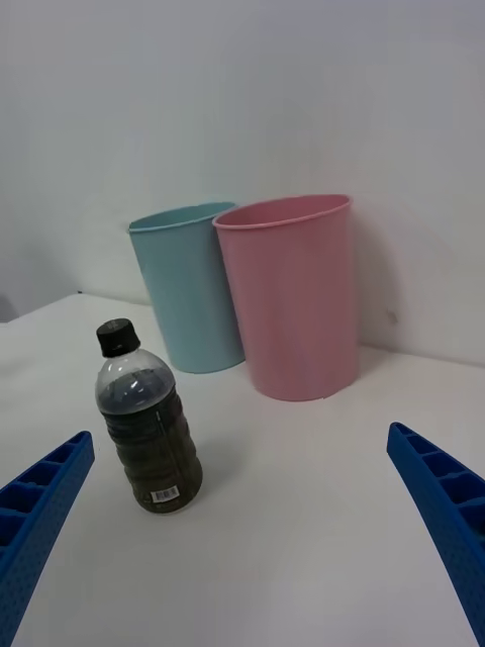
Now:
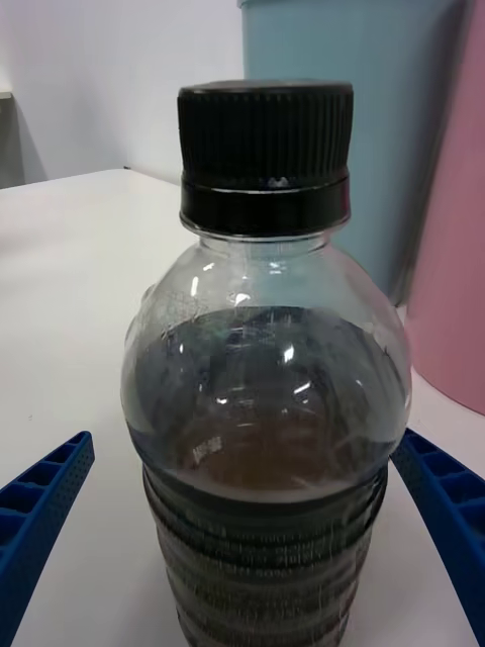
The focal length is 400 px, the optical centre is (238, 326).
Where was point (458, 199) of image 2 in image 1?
[235, 305]
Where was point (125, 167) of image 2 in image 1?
[78, 291]
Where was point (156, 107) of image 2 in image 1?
[94, 252]
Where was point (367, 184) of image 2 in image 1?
[204, 301]
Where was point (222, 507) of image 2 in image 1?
[126, 421]
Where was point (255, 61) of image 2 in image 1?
[138, 255]
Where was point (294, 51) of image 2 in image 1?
[152, 252]
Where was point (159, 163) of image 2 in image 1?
[103, 287]
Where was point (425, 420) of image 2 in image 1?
[252, 408]
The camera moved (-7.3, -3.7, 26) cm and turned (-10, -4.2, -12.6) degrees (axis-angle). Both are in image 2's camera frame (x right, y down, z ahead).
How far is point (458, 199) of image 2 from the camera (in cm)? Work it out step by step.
Match in image 1: (235, 305)
Lens distortion: small
With the camera's turn undone = (235, 305) rotated by (10, 4.2, 12.6) degrees = (277, 237)
Disparity in x = 277 - 458 = -181 px
Pixels from centre = 277 - 238 = 39 px
Depth = (focal length × move right - pixels from centre × move ahead) / disparity = (400 × (-7.3) - 39 × 26) / (-181) = (-2920 - 1014) / (-181) = -3934 / (-181) = 21.7 cm
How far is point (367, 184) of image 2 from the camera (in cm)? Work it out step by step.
Match in image 1: (204, 301)
Lens distortion: small
With the camera's turn undone = (204, 301) rotated by (10, 4.2, 12.6) degrees = (247, 226)
Disparity in x = 247 - 367 = -120 px
Pixels from centre = 247 - 238 = 9 px
Depth = (focal length × move right - pixels from centre × move ahead) / disparity = (400 × (-7.3) - 9 × 26) / (-120) = (-2920 - 234) / (-120) = -3154 / (-120) = 26.3 cm
